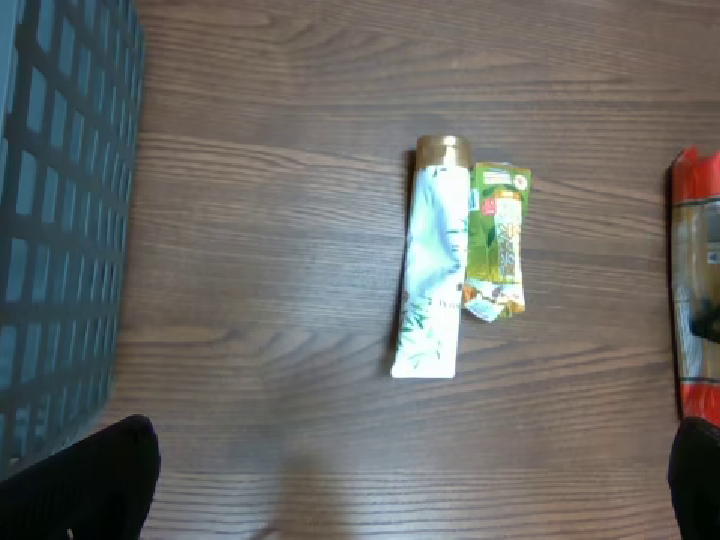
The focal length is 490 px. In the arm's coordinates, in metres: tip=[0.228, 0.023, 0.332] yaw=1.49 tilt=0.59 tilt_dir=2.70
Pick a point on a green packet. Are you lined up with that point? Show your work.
Green packet: pixel (498, 179)
Going straight down, the gripper lands at: (315, 342)
Gap right in the image ≈ 0.155 m
Gap up in the image ≈ 0.146 m
Image right, in the arm's axes = (cos(yaw), sin(yaw)) = (cos(1.49), sin(1.49)) = (0.081, 0.997)
Image up, in the arm's axes = (-sin(yaw), cos(yaw)) = (-0.997, 0.081)
Move = gap right · image right + gap up · image up = 0.155 · (0.081, 0.997) + 0.146 · (-0.997, 0.081) = (-0.133, 0.166) m
New position = tip + move = (0.228, 0.023) + (-0.133, 0.166) = (0.095, 0.189) m
Distance to move = √((-0.133)² + 0.166²) = 0.213 m
Lined up (within 0.02 m)? 0.213 ≥ 0.02, so no
